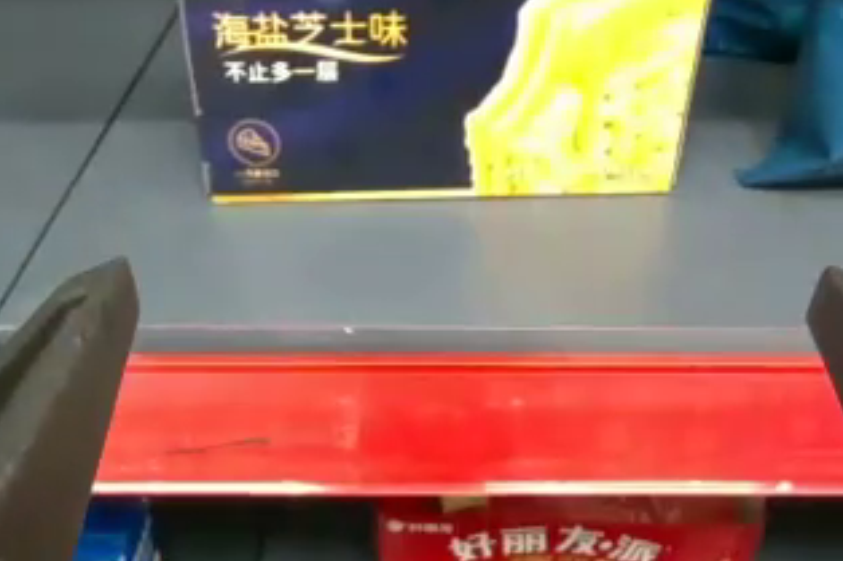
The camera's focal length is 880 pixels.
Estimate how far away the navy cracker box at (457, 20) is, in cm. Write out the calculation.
Real size ≈ 15.7 cm
Endpoints: (183, 26), (704, 16)
Apparent size = √((704 - 183)² + (26 - 16)²) = 521 px
Depth = focal length · real size / apparent size = 880 · 15.7 / 521 = 26.5 cm
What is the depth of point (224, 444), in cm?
25.6
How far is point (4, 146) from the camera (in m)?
0.337
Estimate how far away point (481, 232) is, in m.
0.285
